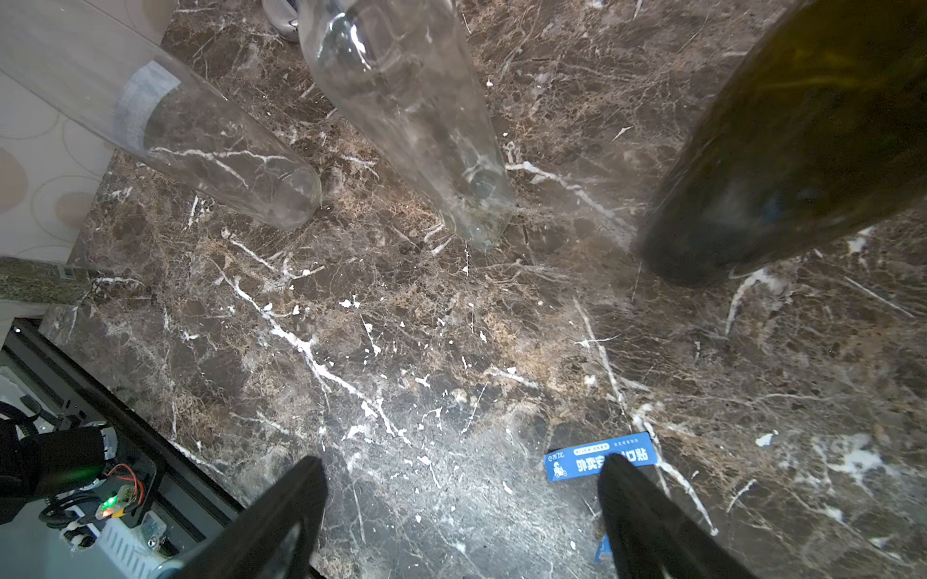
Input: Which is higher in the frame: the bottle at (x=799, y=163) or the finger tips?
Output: the bottle at (x=799, y=163)
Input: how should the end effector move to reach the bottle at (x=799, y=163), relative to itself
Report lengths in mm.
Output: 110 mm right, 74 mm up, 50 mm forward
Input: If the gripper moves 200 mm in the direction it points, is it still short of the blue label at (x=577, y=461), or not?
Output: no
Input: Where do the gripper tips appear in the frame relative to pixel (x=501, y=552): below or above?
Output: above
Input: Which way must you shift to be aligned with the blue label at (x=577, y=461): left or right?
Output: right
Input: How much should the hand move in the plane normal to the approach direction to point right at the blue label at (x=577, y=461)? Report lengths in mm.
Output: 87 mm right, 134 mm down
